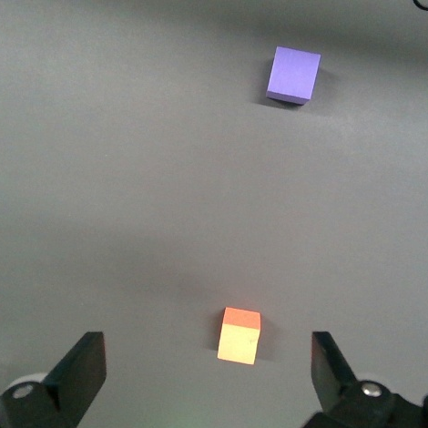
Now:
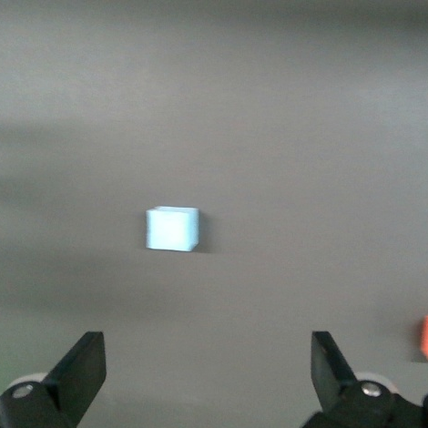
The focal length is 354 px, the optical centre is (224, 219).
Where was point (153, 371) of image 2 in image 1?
out of view
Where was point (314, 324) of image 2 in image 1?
[123, 301]
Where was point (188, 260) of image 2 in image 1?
[12, 225]
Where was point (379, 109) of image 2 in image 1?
[191, 105]
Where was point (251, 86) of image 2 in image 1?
[77, 66]
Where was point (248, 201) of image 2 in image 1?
[68, 176]
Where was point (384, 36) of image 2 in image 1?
[200, 36]
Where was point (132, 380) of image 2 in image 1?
out of view
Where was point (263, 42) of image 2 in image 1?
[90, 26]
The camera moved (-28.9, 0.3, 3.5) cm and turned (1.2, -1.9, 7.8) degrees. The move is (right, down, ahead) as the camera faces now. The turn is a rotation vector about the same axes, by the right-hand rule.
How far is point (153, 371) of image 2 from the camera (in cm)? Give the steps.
Match in image 1: out of view, so can't triangulate
Depth ~ 63.8 cm
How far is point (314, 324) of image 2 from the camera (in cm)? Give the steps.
Match in image 1: (123, 301)
Lens distortion: small
With the camera's turn undone = (123, 301) rotated by (-1.2, 1.9, -7.8) degrees = (148, 320)
Shift in x = 148 - 314 = -166 px
Pixels from centre = 148 - 224 = -76 px
Depth = (focal length * move right - pixels from centre * move ahead) / shift = (354 * (-28.9) - (-76) * 3.5) / (-166) = (-10230.6 - (-266)) / (-166) = -9964.6 / (-166) = 60.0 cm
